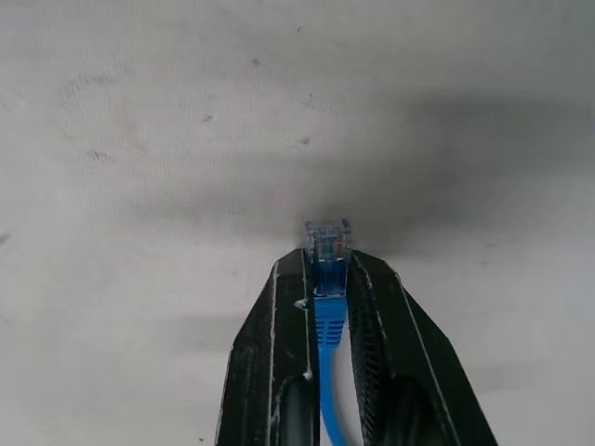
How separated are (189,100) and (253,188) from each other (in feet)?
0.08

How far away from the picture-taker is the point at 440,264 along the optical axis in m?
0.11

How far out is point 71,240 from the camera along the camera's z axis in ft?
0.33

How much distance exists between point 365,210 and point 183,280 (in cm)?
5.6

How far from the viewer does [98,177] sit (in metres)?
0.09

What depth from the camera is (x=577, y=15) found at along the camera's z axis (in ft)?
0.27

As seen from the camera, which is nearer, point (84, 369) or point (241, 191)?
point (241, 191)

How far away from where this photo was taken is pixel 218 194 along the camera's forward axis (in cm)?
9.5

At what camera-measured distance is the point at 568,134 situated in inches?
3.68

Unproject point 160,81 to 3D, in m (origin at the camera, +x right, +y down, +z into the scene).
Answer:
(-0.030, -0.032, 0.082)

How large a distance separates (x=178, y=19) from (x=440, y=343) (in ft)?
0.27

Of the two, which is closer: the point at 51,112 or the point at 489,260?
the point at 51,112

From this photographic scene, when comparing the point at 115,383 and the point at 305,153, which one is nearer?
the point at 305,153

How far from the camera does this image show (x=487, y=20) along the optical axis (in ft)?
0.26

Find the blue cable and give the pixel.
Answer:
(326, 321)

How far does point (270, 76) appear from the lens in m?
0.08

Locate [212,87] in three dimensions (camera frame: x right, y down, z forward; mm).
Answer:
(-18, -31, 83)

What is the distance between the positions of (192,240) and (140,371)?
0.06 metres
